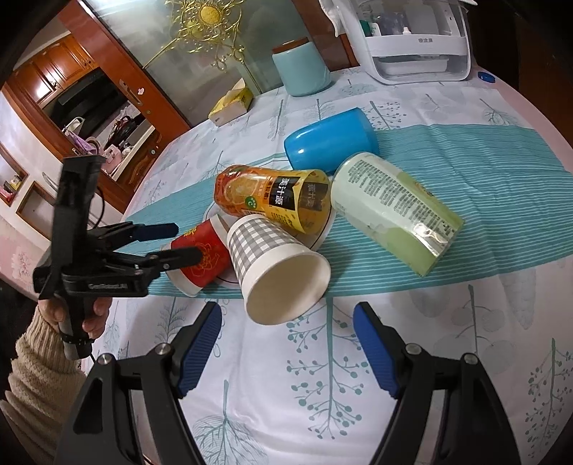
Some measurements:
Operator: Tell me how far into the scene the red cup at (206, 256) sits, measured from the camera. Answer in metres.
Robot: 0.211 metres
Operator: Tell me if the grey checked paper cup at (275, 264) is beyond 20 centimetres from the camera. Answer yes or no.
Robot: no
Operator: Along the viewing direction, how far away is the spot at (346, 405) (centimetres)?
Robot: 13.3 centimetres
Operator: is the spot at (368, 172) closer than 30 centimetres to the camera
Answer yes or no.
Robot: yes
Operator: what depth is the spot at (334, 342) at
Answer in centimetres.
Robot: 16.4 centimetres
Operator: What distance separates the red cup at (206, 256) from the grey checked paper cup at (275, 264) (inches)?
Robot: 3.9 inches
